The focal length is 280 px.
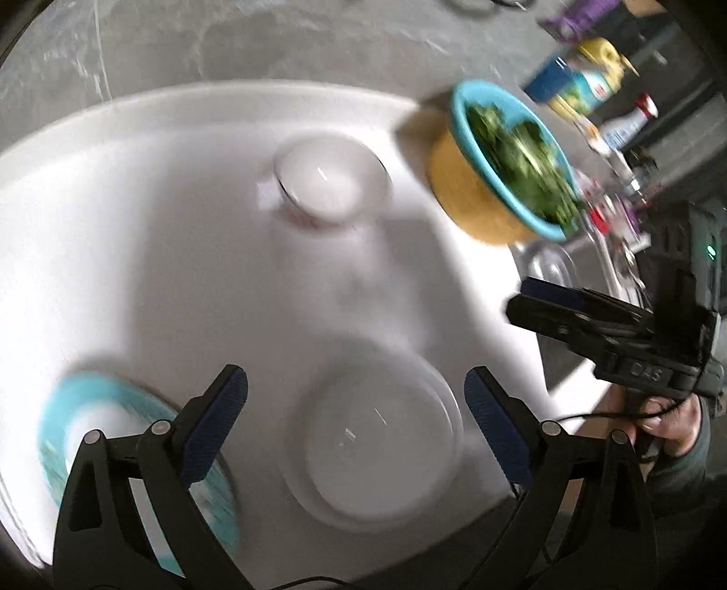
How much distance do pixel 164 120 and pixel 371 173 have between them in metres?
0.281

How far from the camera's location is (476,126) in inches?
10.89

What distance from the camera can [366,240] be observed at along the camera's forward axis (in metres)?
0.311

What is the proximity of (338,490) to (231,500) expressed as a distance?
0.102 metres

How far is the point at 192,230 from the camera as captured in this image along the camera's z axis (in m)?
0.249

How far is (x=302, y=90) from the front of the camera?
0.278 meters

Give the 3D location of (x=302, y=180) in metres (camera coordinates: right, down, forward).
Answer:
(-0.062, -0.138, 0.307)

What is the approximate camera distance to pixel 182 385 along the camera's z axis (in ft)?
0.681

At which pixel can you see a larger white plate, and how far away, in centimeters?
(422,377), 28.1 centimeters

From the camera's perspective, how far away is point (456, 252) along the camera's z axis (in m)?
0.363

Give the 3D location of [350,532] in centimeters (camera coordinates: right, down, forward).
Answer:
(-0.5, 23.7, 21.7)

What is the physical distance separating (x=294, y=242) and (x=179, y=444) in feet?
0.800

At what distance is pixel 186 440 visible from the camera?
62 mm

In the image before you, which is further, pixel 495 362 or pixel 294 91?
pixel 495 362

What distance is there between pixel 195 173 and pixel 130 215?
3.55 inches

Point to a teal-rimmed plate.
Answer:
(91, 409)

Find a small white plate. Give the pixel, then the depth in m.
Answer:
[381,445], 0.249 m

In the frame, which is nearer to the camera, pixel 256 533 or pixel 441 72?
pixel 256 533

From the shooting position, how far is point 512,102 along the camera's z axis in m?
0.321

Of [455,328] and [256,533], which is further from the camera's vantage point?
[455,328]
